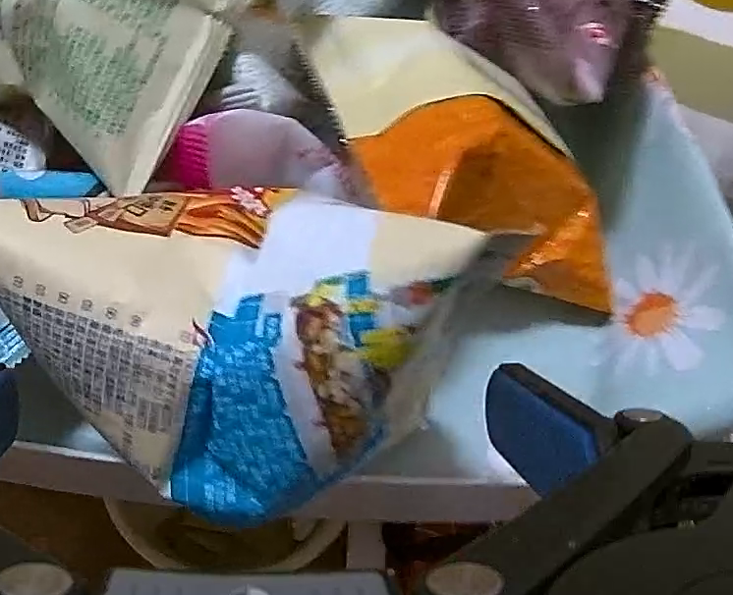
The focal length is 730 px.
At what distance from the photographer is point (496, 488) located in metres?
0.225

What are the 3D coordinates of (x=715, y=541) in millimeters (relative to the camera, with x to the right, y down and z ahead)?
(35, 25, 64)

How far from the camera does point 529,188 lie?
0.220 meters

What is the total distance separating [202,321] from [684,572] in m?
0.096

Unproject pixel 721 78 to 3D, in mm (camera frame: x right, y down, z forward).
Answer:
(339, -190, 606)

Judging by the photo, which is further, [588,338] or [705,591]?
[588,338]

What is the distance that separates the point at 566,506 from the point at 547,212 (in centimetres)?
16.5

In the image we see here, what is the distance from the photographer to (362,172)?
0.204 m

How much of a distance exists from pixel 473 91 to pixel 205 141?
81 millimetres

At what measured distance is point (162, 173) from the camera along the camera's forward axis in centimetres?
19.7

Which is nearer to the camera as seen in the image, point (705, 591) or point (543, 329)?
point (705, 591)

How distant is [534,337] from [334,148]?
0.095m

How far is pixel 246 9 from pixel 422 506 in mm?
165

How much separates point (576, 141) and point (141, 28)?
0.580ft

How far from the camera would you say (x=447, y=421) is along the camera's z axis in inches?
9.22

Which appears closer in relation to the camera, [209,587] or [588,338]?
[209,587]

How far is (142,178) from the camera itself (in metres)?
0.191

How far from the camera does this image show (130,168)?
192mm

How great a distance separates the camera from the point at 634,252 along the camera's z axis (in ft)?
0.837

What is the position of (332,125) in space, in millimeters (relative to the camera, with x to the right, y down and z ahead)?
(-10, -54, 226)

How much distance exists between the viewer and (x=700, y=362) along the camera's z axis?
8.54 inches
